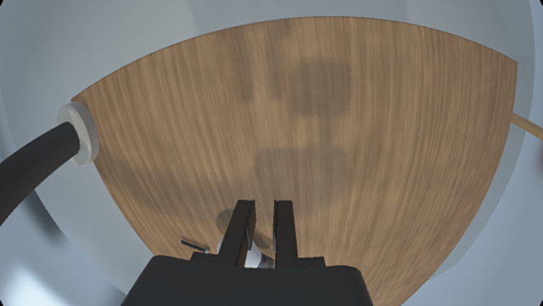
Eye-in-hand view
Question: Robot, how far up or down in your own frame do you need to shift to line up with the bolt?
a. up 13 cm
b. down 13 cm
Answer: b

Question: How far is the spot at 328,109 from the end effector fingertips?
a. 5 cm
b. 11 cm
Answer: b

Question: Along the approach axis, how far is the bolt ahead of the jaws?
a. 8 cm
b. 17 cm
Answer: a

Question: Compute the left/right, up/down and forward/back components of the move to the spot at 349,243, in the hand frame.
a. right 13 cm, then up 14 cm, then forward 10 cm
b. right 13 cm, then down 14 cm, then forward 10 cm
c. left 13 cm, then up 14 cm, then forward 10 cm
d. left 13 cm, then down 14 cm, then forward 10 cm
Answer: b

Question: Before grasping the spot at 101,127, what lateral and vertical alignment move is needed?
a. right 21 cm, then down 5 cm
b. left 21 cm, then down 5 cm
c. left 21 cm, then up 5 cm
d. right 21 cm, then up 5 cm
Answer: c

